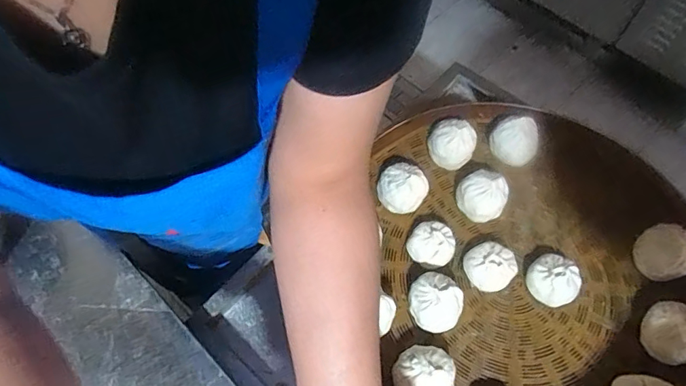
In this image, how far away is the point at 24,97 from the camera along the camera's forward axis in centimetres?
20.4

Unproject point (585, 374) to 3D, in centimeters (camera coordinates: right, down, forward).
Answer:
(27.6, 20.7, 54.1)

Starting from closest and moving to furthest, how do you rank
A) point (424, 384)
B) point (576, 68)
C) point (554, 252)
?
1. point (424, 384)
2. point (554, 252)
3. point (576, 68)

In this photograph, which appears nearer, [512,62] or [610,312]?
[610,312]

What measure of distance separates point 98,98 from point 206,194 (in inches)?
3.44

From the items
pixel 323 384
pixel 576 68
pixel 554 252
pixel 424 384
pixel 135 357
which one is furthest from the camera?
pixel 576 68

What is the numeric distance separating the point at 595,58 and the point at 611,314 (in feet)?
4.303

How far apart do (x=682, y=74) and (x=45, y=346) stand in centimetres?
173.3

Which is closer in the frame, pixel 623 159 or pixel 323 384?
pixel 323 384

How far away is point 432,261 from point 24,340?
1.387 feet

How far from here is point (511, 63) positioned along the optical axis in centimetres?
176.9

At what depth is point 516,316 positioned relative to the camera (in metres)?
0.575

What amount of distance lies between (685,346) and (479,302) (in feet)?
0.711

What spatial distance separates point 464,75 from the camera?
2.652 feet

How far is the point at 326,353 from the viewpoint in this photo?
326 millimetres

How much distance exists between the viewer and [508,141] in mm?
640

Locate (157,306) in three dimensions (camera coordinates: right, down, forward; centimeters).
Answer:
(-21.9, 13.4, 56.0)

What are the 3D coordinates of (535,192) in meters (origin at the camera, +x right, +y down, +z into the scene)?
(0.264, 0.000, 0.649)

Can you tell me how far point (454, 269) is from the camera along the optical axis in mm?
600

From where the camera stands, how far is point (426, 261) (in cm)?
58.3

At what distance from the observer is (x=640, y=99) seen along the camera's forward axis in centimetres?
156.9

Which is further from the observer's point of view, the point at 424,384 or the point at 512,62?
the point at 512,62

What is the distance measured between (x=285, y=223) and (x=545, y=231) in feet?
1.374
